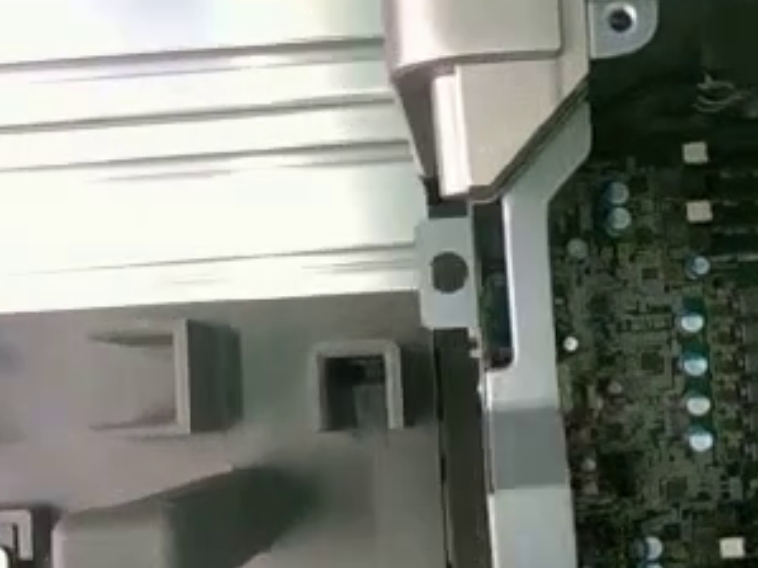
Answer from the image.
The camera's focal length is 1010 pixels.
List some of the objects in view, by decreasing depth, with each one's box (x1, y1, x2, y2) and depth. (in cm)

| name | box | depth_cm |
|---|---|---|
| gray plastic block | [314, 340, 408, 431] | 35.8 |
| gray plastic block | [94, 320, 241, 439] | 34.2 |

